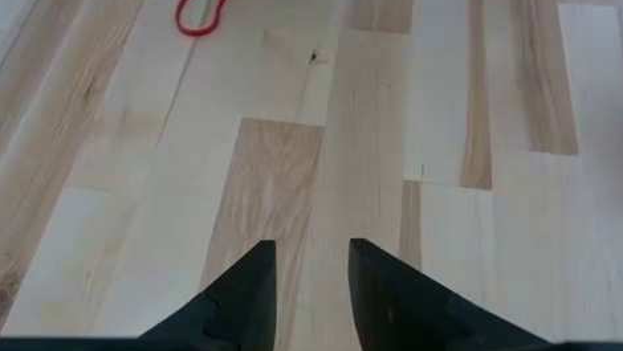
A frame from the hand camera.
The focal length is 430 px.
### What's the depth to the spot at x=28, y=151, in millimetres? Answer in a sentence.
The spot at x=28, y=151 has a depth from the camera of 230 mm.

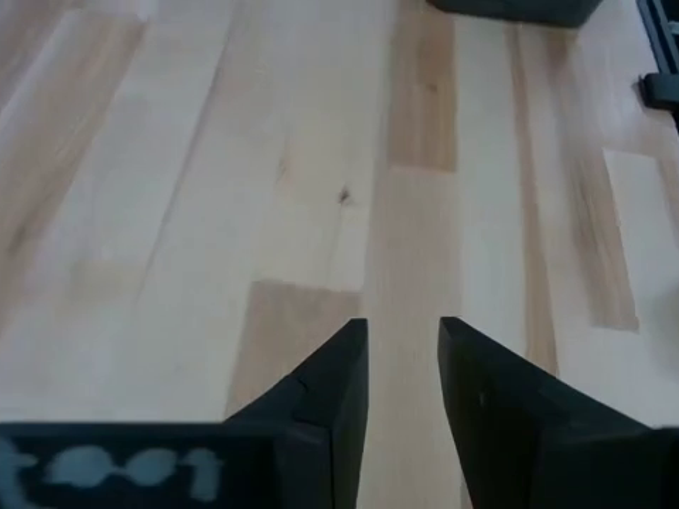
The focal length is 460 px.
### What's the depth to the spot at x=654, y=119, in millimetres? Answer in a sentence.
The spot at x=654, y=119 has a depth from the camera of 270 mm.

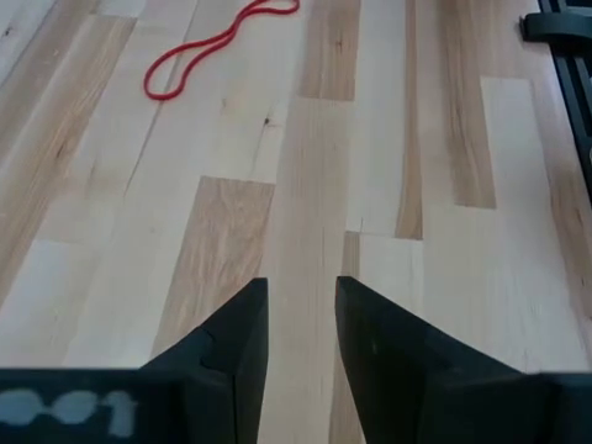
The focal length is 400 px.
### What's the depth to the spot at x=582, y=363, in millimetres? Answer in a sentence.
The spot at x=582, y=363 has a depth from the camera of 199 mm.

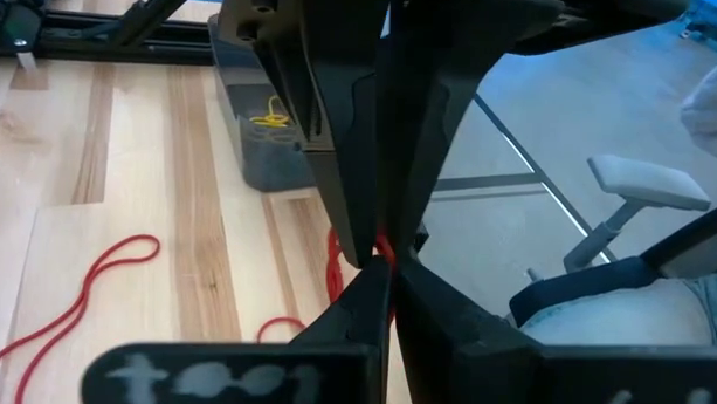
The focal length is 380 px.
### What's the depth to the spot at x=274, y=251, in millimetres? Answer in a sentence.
The spot at x=274, y=251 has a depth from the camera of 316 mm.

